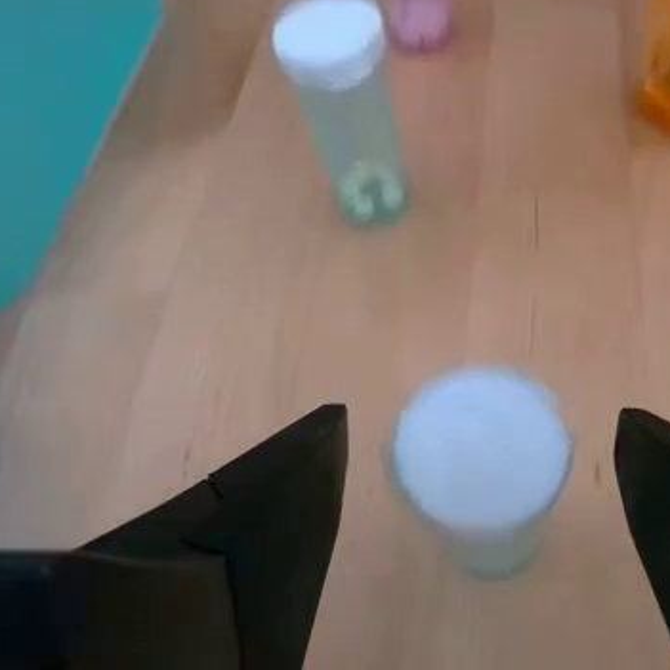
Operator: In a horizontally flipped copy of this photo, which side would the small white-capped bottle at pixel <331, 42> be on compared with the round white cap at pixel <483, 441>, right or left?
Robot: Right
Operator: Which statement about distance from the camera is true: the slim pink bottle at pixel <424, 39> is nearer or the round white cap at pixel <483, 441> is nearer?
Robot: The round white cap is nearer
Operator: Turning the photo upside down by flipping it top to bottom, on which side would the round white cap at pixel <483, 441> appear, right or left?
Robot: Right
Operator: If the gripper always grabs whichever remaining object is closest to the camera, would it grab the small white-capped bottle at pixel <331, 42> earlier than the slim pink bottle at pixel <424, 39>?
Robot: Yes
